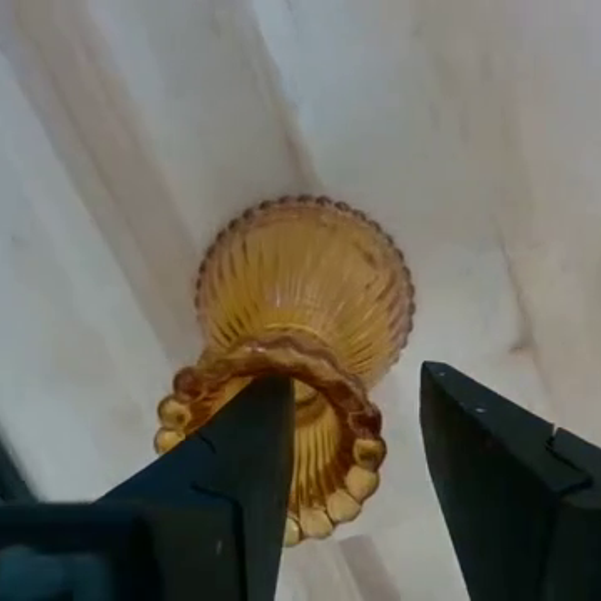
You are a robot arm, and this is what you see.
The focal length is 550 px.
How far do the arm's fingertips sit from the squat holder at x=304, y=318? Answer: Around 24 millimetres
